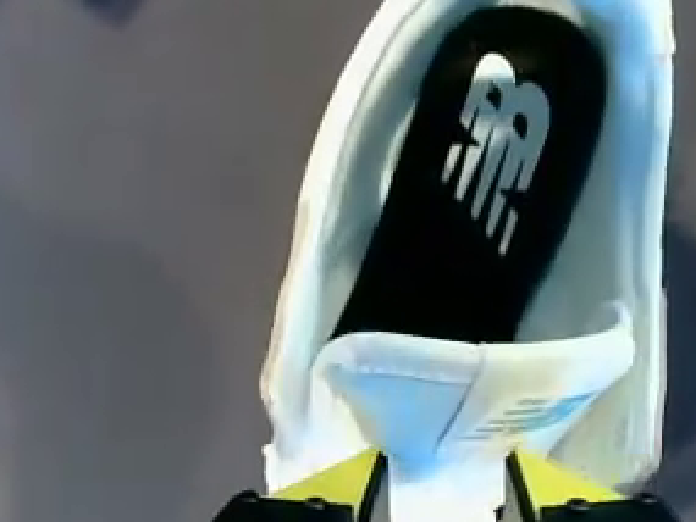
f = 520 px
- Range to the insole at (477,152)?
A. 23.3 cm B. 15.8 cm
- B
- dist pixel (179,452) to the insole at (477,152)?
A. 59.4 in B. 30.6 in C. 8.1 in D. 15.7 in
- C
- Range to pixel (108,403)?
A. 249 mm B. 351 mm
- A
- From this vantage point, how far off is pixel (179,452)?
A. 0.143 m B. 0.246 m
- B
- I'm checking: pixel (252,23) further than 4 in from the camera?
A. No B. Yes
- B
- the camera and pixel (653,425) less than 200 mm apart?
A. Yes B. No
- A
